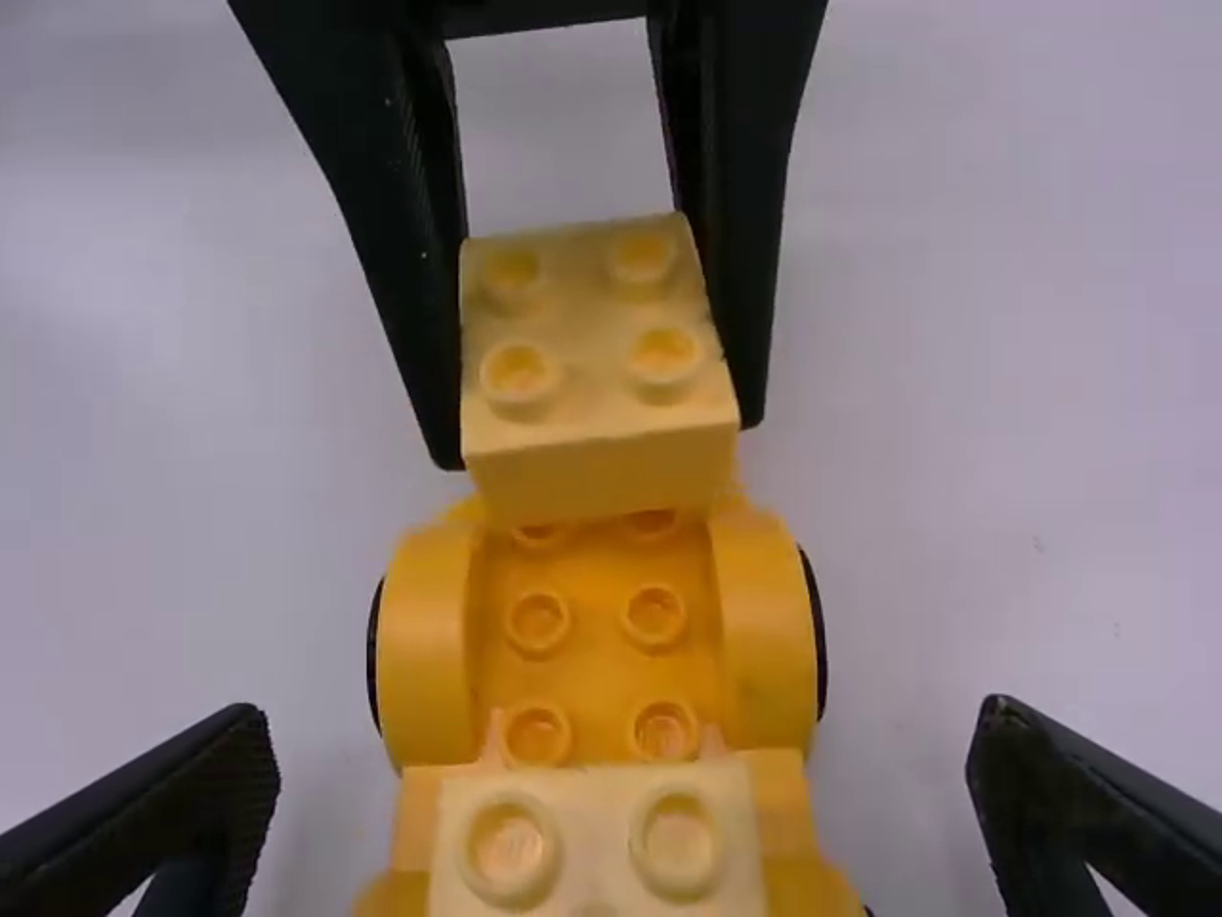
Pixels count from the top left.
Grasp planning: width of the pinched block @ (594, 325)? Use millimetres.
Approx. 31 mm
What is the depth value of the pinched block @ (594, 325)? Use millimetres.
Approx. 93 mm
